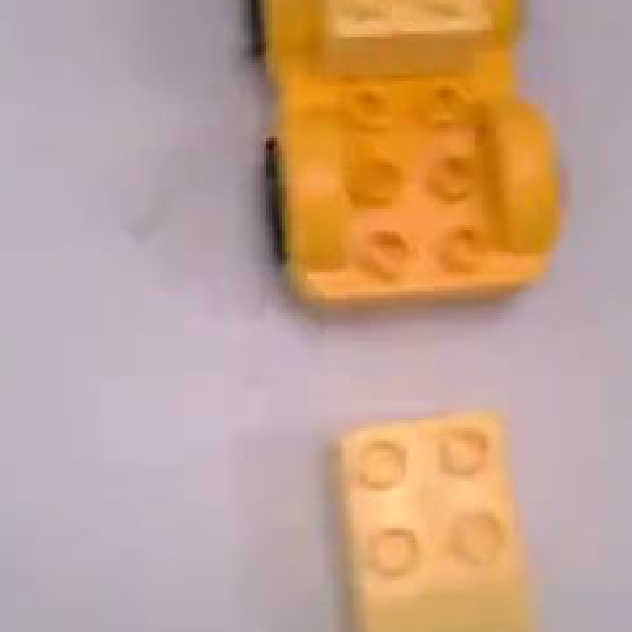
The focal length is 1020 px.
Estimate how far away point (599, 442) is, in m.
0.223
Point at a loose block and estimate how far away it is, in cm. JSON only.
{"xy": [434, 552], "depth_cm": 19.2}
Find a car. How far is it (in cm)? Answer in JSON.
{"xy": [411, 186], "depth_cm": 21.2}
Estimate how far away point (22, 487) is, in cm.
20.2
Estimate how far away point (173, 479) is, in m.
0.207
